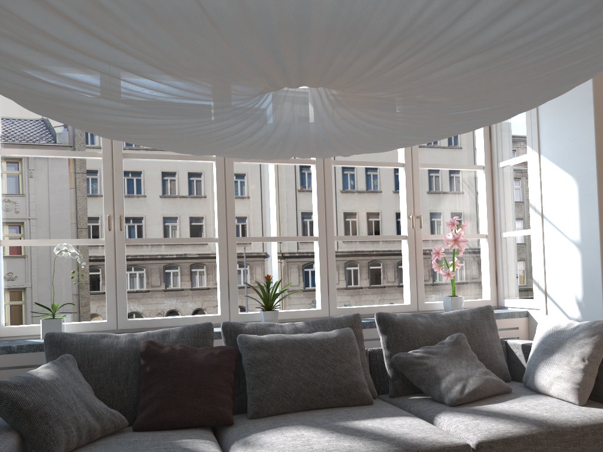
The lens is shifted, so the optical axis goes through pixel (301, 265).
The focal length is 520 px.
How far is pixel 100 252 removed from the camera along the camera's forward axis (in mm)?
56912

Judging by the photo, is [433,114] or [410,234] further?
[410,234]

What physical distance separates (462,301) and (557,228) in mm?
779

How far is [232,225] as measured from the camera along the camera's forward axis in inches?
134

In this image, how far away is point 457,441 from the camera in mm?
2156

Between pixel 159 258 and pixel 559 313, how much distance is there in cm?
5658

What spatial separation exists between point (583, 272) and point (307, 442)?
216 centimetres

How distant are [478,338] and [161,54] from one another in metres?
2.78

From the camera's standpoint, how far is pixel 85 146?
183 feet

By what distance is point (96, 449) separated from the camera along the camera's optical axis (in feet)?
6.91

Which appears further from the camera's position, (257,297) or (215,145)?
(257,297)

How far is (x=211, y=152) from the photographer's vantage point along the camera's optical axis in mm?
1393

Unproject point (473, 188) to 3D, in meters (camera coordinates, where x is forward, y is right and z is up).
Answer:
(50.83, 16.81, 7.53)

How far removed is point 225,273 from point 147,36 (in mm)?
2693

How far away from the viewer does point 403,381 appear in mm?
2913

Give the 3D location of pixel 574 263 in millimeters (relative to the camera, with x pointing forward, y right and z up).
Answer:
(3301, 1730, 7)

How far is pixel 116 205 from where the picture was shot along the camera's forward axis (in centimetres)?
319

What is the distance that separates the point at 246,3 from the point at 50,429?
1.90m

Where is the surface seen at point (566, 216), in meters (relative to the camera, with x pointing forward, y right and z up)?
(3.35, 1.70, 0.31)

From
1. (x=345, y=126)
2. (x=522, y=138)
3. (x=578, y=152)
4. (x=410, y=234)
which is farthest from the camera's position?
(x=522, y=138)

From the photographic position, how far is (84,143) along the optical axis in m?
55.6

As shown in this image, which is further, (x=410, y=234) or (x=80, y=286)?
(x=80, y=286)

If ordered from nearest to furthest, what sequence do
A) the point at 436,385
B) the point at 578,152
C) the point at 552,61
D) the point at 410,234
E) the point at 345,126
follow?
the point at 552,61 < the point at 345,126 < the point at 436,385 < the point at 578,152 < the point at 410,234
